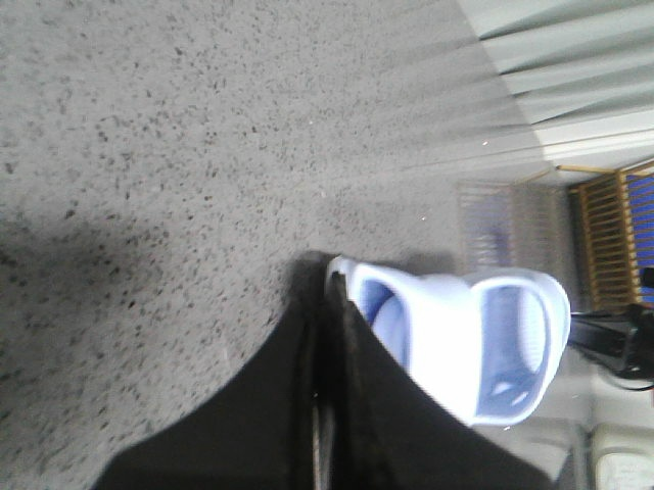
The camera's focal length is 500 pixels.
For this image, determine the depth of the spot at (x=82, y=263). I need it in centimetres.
I'd say 15.3 centimetres.
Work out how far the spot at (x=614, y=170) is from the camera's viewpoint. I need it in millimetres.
Looks like 1360 millimetres.
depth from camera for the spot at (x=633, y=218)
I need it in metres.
The spot at (x=633, y=218) sits about 1.319 metres away.
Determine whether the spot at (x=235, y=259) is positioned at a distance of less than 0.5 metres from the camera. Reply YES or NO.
YES
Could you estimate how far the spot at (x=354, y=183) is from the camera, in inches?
12.4 inches, roughly.
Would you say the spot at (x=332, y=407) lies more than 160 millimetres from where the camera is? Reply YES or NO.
NO
